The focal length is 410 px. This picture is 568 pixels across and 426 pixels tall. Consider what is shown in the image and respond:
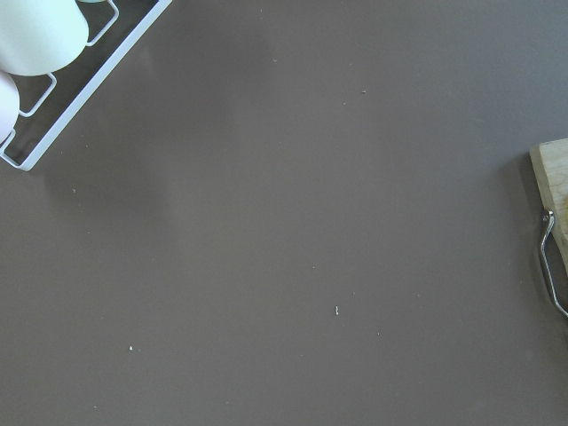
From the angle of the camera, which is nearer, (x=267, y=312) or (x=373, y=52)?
(x=267, y=312)

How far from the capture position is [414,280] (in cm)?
37.8

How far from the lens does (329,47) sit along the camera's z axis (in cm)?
39.8

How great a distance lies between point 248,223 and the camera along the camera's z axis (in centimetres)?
38.0

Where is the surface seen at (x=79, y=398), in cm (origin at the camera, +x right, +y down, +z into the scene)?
(-18.1, 16.2, 36.3)

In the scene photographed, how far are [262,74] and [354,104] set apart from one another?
92 mm

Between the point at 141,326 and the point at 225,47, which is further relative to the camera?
the point at 225,47

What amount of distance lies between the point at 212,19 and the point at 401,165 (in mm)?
230

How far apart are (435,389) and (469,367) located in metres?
0.037

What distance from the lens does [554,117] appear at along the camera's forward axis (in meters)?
0.396

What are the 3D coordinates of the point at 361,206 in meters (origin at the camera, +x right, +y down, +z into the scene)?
(0.072, -0.009, 0.384)

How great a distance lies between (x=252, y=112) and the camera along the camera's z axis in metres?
0.390

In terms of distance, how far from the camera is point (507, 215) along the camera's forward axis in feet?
1.266

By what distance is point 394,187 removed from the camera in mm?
386

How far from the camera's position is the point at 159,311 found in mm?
371

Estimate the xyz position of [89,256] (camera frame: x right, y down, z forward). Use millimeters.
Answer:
(-177, 38, 375)

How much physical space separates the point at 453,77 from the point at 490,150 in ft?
0.258

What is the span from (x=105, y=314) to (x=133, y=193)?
11.2cm

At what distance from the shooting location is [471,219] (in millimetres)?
385

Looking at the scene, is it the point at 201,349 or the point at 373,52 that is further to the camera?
the point at 373,52

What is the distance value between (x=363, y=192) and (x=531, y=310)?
0.188m
